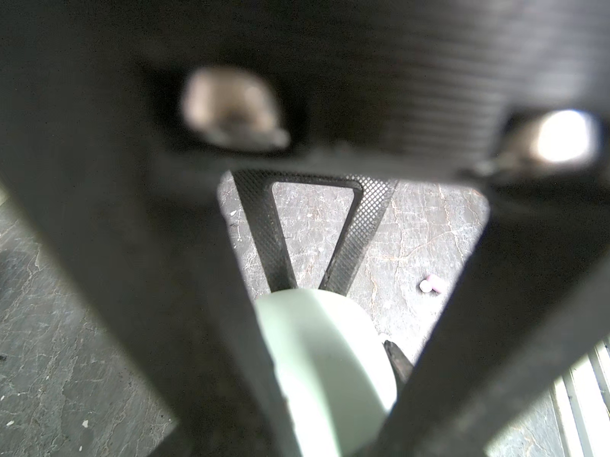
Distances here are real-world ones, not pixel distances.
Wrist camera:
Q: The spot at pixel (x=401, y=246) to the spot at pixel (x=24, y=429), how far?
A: The vector from the spot at pixel (x=401, y=246) to the spot at pixel (x=24, y=429) has a length of 404mm.
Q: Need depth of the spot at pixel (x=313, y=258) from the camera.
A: The spot at pixel (x=313, y=258) lies at roughly 315mm from the camera.
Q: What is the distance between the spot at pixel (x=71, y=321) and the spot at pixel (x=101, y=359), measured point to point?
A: A string stretched from the spot at pixel (x=71, y=321) to the spot at pixel (x=101, y=359) would measure 61mm.
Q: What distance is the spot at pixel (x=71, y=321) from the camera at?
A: Seen from the camera, the spot at pixel (x=71, y=321) lies at a depth of 297mm.
